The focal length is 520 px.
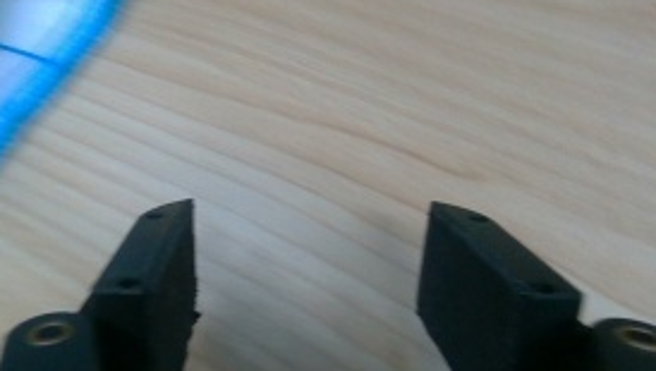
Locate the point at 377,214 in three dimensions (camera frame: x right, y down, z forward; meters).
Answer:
(0.012, 0.007, 0.135)

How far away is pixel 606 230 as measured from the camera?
0.140m

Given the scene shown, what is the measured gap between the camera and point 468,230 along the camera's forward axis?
8.8 centimetres

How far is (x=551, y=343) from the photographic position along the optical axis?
7.3 centimetres

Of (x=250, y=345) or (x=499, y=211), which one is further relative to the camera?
(x=499, y=211)

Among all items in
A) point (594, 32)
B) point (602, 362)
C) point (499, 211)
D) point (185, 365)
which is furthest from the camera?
point (594, 32)

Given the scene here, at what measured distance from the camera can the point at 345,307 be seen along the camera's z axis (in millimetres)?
120

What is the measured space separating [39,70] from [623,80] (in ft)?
0.577

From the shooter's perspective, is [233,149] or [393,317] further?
[233,149]

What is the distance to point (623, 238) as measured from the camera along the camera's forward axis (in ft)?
0.457

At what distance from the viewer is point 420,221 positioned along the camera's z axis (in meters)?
0.135

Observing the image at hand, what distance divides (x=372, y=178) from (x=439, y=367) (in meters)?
0.050

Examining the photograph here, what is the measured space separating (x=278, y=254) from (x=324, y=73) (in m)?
0.062

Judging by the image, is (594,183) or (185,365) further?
(594,183)

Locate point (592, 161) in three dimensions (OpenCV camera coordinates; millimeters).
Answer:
(71, -6, 152)

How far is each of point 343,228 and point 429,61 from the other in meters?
0.066

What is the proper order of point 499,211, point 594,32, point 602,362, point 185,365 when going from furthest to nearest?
point 594,32
point 499,211
point 185,365
point 602,362

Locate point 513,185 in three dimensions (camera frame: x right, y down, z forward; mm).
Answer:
(48, 0, 145)

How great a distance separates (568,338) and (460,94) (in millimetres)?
100

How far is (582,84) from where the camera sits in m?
0.168

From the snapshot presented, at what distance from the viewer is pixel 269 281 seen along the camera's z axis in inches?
4.77

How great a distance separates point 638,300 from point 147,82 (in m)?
0.140

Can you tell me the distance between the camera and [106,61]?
0.154 m
